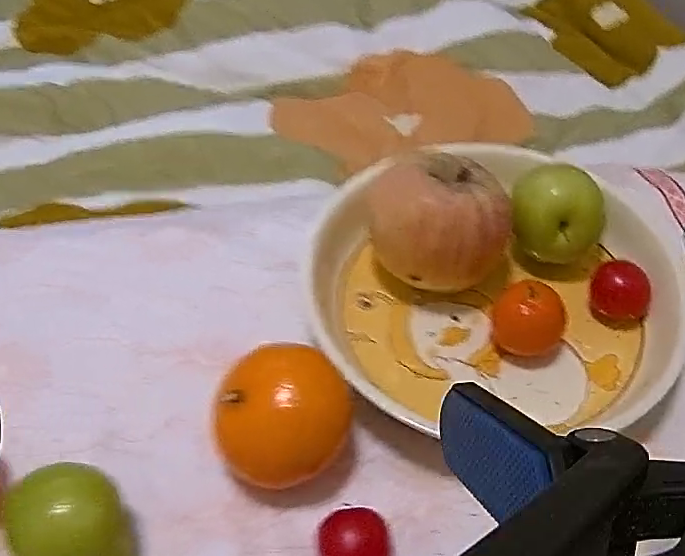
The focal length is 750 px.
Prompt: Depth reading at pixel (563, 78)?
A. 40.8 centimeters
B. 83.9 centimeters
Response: B. 83.9 centimeters

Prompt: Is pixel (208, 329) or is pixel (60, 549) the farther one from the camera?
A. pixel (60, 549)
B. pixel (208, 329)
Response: B. pixel (208, 329)

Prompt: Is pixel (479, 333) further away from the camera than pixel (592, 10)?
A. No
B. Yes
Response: A. No

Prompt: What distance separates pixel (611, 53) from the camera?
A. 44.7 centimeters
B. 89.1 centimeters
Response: B. 89.1 centimeters

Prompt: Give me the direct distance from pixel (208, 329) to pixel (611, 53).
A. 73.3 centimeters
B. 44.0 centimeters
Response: A. 73.3 centimeters

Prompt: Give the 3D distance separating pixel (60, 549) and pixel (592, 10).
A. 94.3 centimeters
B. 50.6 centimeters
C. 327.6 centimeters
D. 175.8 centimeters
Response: A. 94.3 centimeters

